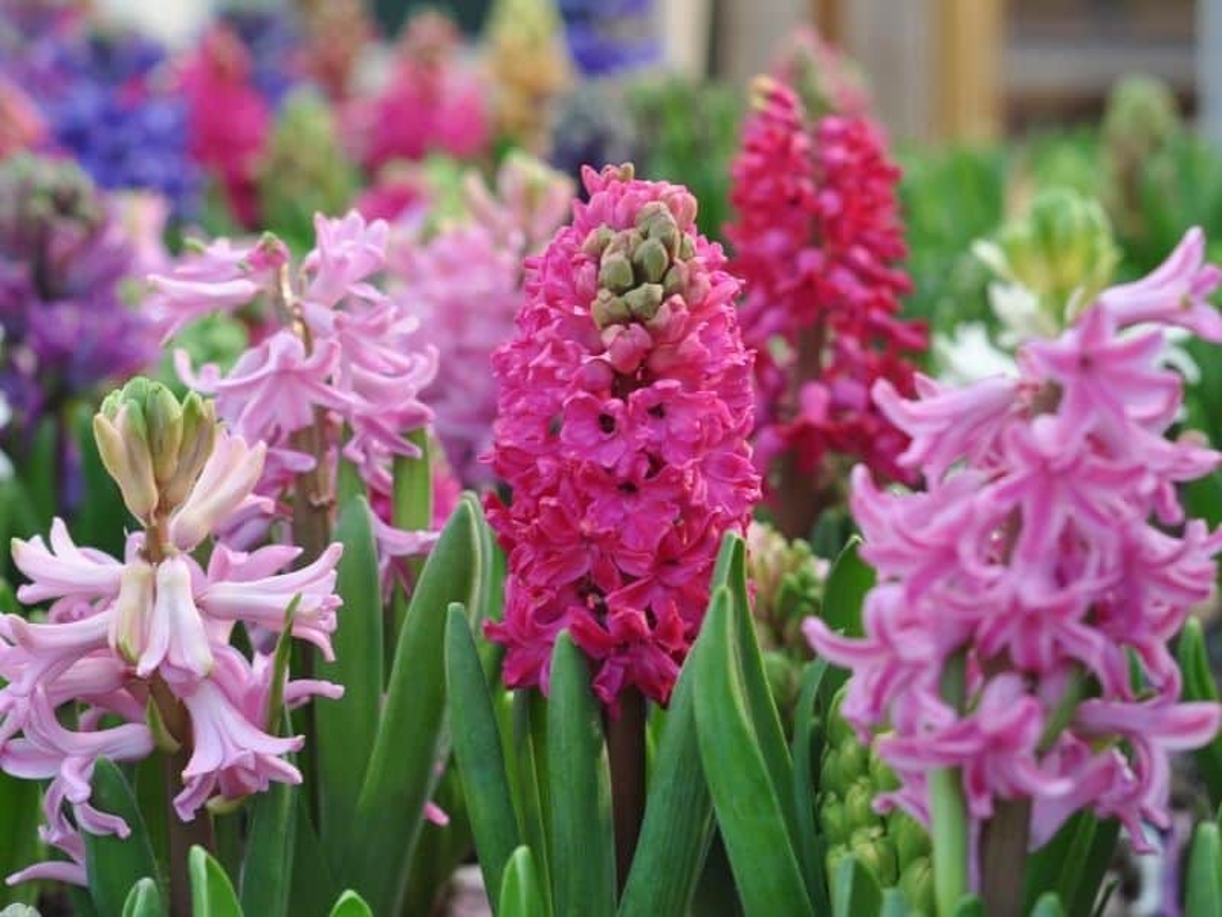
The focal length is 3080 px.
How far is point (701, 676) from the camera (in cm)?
68.9
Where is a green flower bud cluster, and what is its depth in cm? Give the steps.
Location: (782, 605)
Opposite edges: (775, 529), (788, 722)
Apparent span = sqrt((788 - 775)^2 + (722 - 529)^2) = 193 px
True span: about 5.5 cm
Depth = focal length * true span / apparent span = 3080 * 5.5 / 193 = 87.8 cm
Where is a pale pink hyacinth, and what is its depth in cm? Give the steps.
Location: (312, 361)
Opposite edges: (251, 245), (413, 554)
Apparent span = sqrt((413 - 251)^2 + (554 - 245)^2) = 349 px
True span: about 9.3 cm
Depth = focal length * true span / apparent span = 3080 * 9.3 / 349 = 82.1 cm
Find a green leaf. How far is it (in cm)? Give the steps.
Location: (356, 679)
Opposite edges: (335, 853), (362, 499)
Apparent span = sqrt((362 - 335)^2 + (853 - 499)^2) = 355 px
True span: about 9.2 cm
Depth = focal length * true span / apparent span = 3080 * 9.2 / 355 = 79.8 cm
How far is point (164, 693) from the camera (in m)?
0.730
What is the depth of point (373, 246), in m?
0.831
